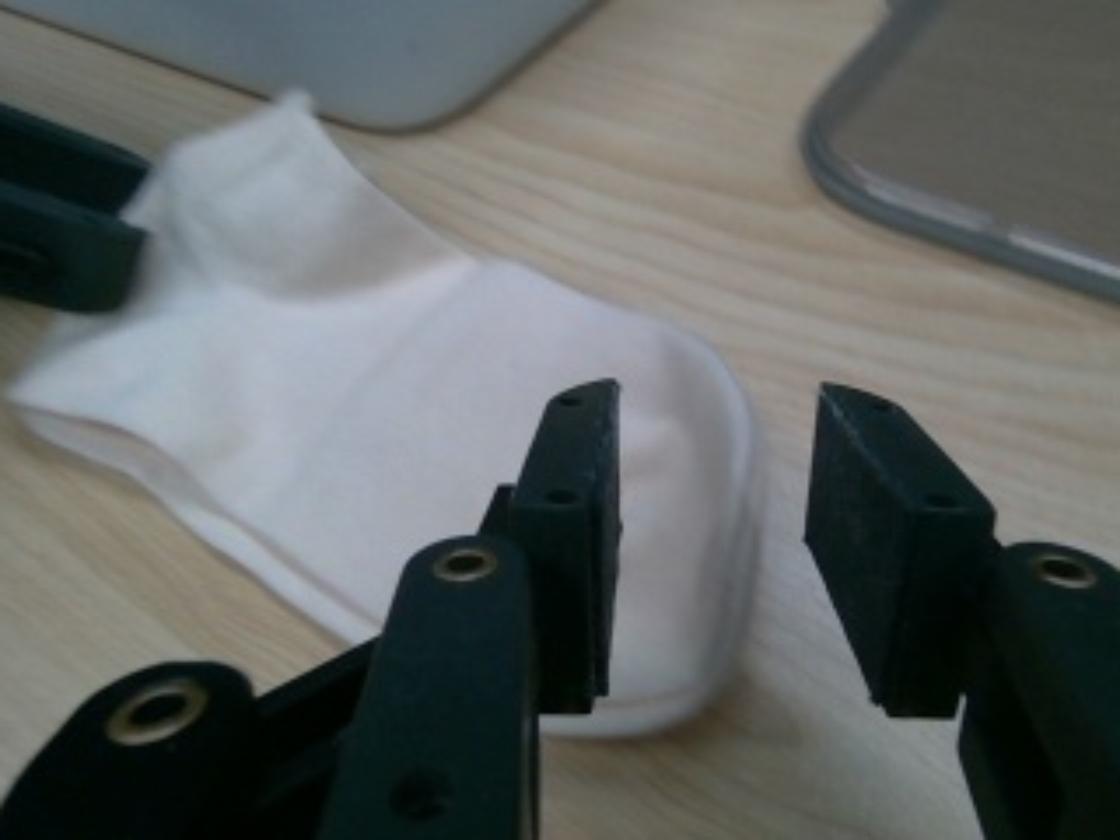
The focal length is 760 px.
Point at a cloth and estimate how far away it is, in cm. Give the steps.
Position in the image: (313, 386)
Opposite edges: (316, 617), (526, 270)
Size in the image = sqrt((526 - 316)^2 + (617 - 270)^2) = 406 px
Actual size: about 8.8 cm
Depth = focal length * actual size / size in the image = 760 * 8.8 / 406 = 16.5 cm
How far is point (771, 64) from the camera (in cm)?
24.0
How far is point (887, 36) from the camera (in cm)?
24.2
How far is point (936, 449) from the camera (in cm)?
8.4
